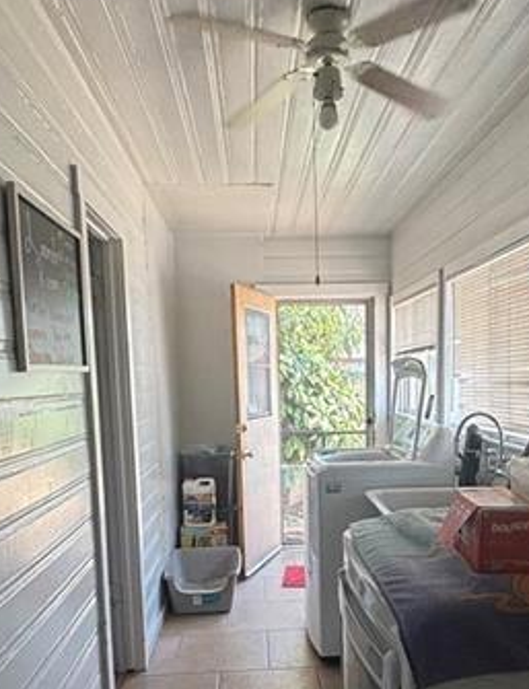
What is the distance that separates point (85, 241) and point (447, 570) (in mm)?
1697

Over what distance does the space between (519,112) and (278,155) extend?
113 centimetres

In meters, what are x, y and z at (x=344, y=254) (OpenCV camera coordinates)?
(0.66, -0.66, 5.00)

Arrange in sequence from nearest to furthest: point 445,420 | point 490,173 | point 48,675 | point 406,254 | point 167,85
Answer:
point 48,675 < point 167,85 < point 490,173 < point 445,420 < point 406,254

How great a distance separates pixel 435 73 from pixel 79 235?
1396mm

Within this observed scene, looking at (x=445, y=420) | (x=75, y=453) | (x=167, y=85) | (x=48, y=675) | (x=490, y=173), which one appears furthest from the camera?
(x=445, y=420)

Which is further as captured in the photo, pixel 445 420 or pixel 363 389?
pixel 363 389

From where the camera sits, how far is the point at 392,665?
3.41 ft

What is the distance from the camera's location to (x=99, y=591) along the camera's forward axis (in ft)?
7.16

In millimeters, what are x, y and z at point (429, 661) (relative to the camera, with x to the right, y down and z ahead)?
(294, 568, 975)

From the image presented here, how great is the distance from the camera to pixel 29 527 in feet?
5.14

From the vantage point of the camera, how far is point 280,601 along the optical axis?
3551 millimetres

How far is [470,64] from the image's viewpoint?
2268mm

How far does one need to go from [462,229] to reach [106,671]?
271 centimetres

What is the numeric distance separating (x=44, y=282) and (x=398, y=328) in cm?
342

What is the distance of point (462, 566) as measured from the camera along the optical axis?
3.79 feet

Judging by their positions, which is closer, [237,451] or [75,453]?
[75,453]

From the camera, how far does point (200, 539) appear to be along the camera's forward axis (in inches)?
154

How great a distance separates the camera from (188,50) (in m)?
2.18

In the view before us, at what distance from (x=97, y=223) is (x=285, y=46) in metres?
1.00

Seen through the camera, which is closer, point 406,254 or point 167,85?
point 167,85

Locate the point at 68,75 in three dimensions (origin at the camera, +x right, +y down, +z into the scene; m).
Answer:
(-0.63, -0.85, 2.20)

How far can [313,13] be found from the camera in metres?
1.93
